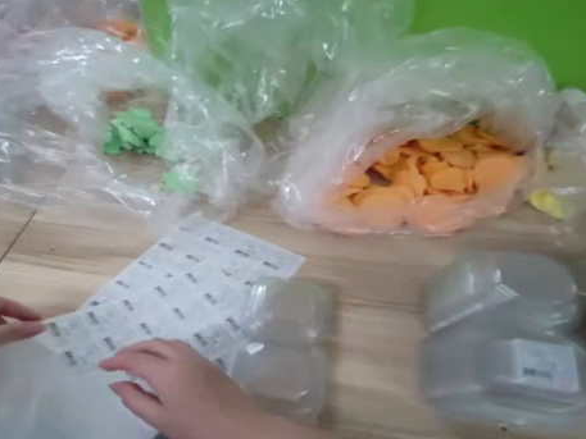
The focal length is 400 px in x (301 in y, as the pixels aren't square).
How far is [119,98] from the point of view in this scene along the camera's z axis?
0.595 m

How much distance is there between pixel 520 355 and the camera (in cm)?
30.1

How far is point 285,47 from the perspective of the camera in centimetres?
44.6

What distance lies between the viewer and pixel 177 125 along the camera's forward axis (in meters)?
0.490

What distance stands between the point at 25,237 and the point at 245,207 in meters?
0.278

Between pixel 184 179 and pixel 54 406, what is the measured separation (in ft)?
1.108

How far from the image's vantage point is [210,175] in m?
0.483

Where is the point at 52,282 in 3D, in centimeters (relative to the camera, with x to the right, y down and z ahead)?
(-27.1, 9.5, 41.0)

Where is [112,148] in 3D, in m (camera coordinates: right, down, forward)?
(-0.263, -0.135, 0.556)

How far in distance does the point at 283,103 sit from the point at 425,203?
0.236 m

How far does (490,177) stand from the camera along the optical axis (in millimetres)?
556

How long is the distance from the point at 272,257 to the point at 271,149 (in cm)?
22.0

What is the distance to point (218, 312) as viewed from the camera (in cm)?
41.3

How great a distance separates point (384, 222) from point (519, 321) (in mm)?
219

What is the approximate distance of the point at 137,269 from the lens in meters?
0.439

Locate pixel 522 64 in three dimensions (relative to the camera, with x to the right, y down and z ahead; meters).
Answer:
(0.204, -0.187, 0.426)

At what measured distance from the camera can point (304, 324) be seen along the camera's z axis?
0.398 metres
